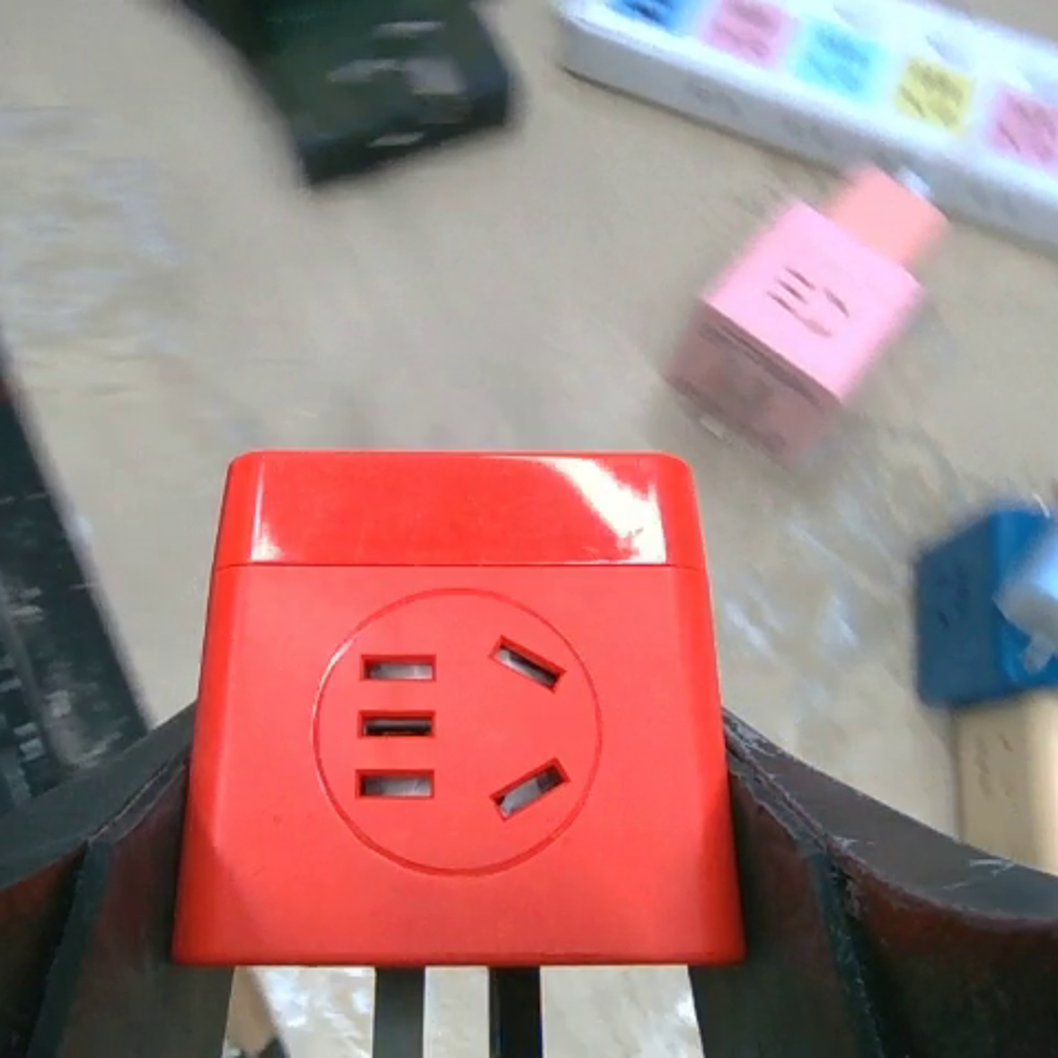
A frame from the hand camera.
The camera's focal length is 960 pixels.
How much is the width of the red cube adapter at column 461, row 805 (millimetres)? Close to 59 mm.
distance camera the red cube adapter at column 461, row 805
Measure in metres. About 0.103 m.
